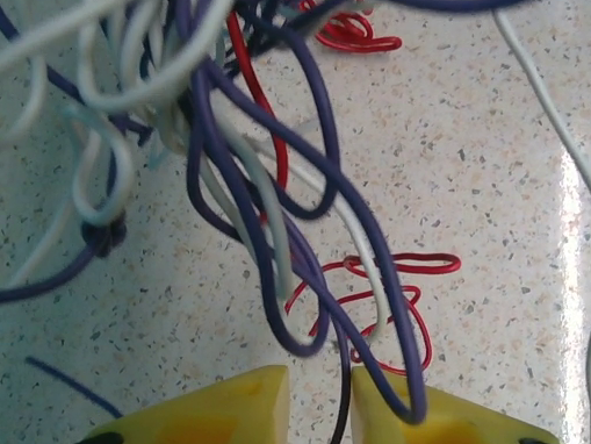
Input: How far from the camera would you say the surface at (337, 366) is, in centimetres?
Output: ~19.0 centimetres
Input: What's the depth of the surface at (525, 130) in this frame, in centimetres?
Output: ~19.9 centimetres
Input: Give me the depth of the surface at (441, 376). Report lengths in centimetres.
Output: ~18.4 centimetres
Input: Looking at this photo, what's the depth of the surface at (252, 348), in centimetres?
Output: ~19.6 centimetres
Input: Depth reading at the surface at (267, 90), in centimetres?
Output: ~22.0 centimetres
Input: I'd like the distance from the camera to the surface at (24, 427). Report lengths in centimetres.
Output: ~20.3 centimetres
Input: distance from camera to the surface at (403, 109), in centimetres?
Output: ~20.9 centimetres
